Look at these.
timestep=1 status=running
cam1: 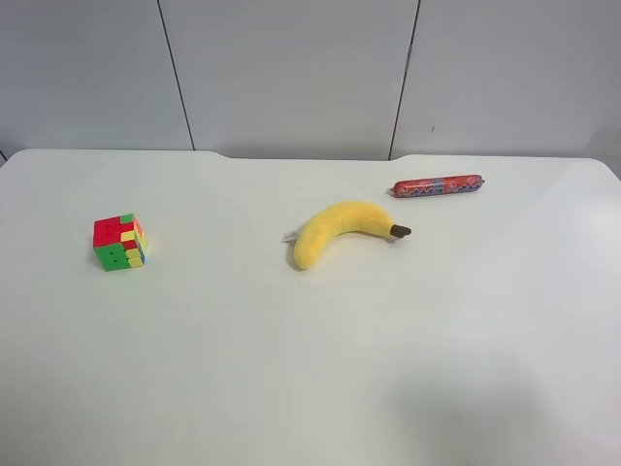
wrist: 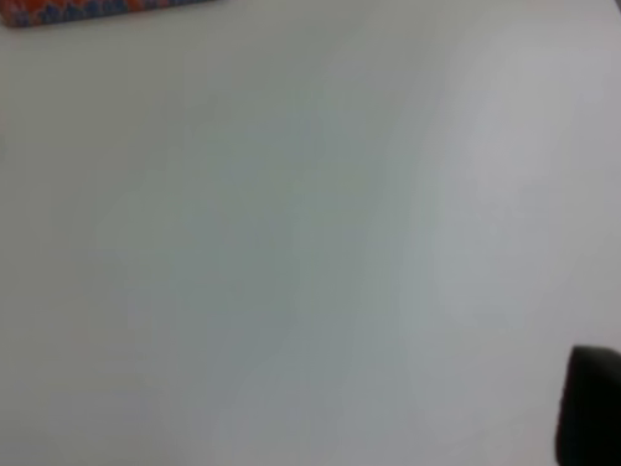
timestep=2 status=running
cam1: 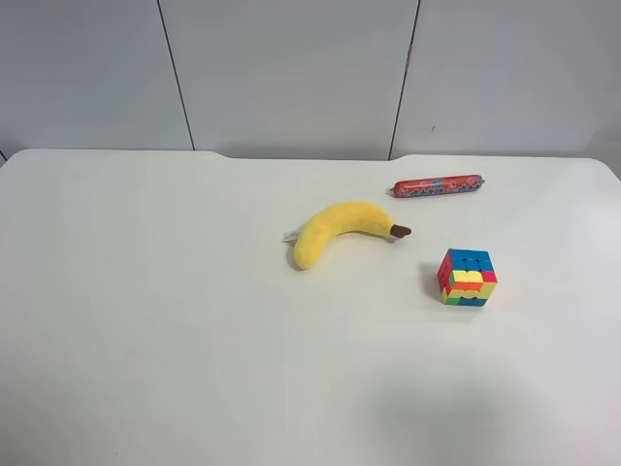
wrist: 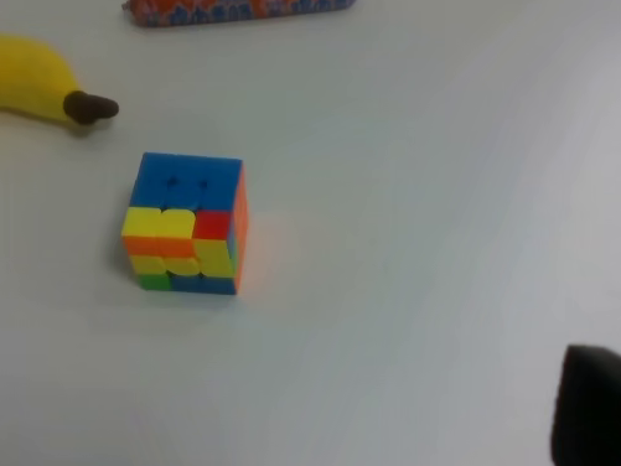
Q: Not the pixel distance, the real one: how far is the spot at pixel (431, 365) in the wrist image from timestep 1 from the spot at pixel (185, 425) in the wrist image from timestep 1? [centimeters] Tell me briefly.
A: About 13.4 cm.
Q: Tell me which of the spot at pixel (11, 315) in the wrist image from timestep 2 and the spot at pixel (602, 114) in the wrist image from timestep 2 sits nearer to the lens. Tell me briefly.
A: That's the spot at pixel (11, 315) in the wrist image from timestep 2.
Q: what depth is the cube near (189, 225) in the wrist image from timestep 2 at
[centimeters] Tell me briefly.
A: Close to 39.8 cm.
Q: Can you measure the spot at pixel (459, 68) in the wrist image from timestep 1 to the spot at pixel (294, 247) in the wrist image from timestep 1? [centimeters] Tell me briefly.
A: Best guess: 21.3 cm.
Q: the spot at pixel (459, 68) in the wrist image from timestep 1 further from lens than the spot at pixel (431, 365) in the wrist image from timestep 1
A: Yes
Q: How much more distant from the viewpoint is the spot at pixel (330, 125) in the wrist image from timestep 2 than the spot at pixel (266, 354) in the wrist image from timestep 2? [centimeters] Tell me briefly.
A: That's about 12.2 cm.
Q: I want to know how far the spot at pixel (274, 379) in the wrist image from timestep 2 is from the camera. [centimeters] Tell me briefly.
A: Maybe 40.6 cm.
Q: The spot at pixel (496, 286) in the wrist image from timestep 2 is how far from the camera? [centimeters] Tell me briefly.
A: Roughly 44.3 cm.
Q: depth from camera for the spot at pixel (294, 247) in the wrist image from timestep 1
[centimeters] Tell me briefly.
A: It's 45.5 cm away.
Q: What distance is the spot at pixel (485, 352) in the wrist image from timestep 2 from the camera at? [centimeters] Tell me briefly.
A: It's 41.5 cm away.
